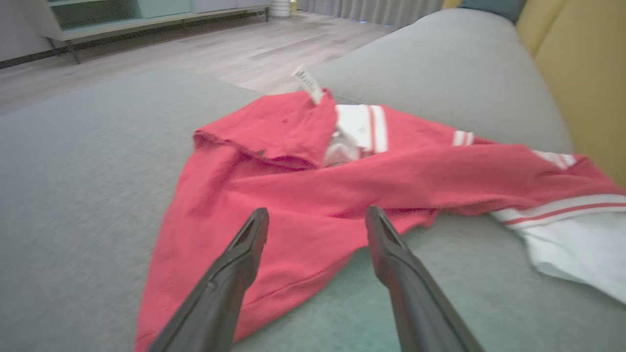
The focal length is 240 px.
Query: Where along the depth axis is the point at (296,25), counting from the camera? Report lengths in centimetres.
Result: The point at (296,25) sits about 269.3 centimetres away.
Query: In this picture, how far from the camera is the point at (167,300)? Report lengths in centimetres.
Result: Somewhere near 12.5 centimetres.
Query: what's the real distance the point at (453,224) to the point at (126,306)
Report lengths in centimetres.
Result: About 22.6 centimetres apart.
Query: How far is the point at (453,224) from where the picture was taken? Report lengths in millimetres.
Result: The point at (453,224) sits about 187 millimetres away.
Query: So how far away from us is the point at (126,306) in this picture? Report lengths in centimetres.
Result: Roughly 13.3 centimetres.
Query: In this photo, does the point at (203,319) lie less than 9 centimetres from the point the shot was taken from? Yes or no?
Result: Yes
